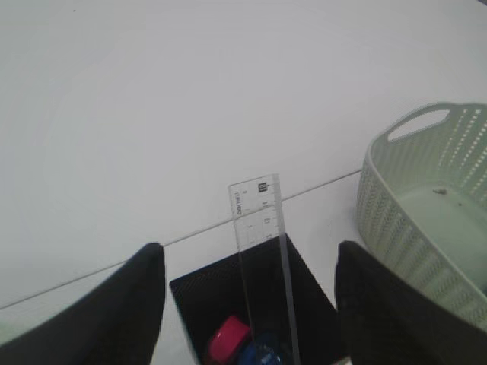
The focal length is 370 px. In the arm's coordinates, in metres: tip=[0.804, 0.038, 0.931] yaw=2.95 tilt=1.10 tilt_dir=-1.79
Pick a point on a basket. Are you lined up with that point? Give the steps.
Basket: at (421, 201)
Going straight down, the gripper lands at: (238, 357)
Error right in the picture ~ 0.178 m
Error up in the picture ~ 0.165 m
Picture right, in the arm's axes = (cos(yaw), sin(yaw)) = (cos(2.95), sin(2.95)) = (-0.982, 0.190)
Picture up, in the arm's axes = (-sin(yaw), cos(yaw)) = (-0.190, -0.982)
Move = error right * picture right + error up * picture up = 0.178 * (-0.982, 0.190) + 0.165 * (-0.190, -0.982) = (-0.206, -0.128) m
New position = tip + move = (0.804, 0.038) + (-0.206, -0.128) = (0.598, -0.090) m
Distance to move = sqrt((-0.206)**2 + (-0.128)**2) = 0.243 m
Lined up (within 0.02 m)? 0.243 >= 0.02, so no
